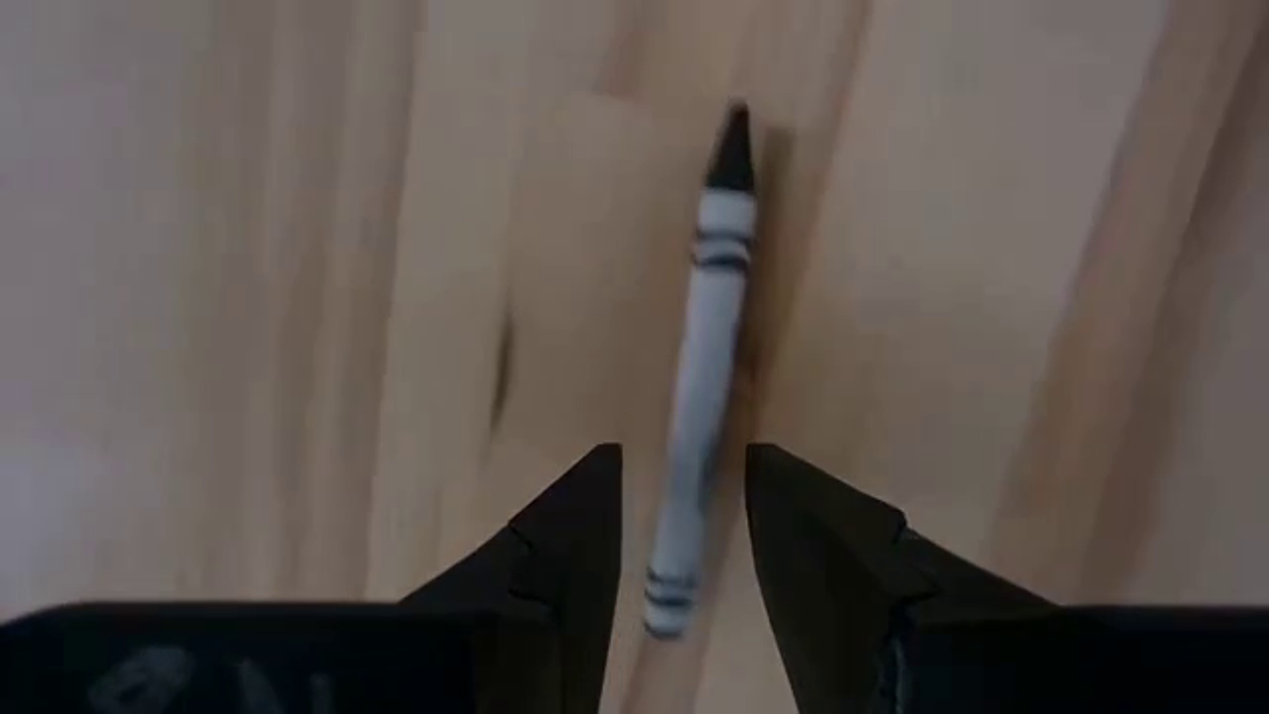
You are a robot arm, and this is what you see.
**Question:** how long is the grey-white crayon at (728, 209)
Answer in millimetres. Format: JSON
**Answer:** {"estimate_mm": 96}

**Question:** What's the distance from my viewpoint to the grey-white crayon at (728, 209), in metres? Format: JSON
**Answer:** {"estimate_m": 0.104}

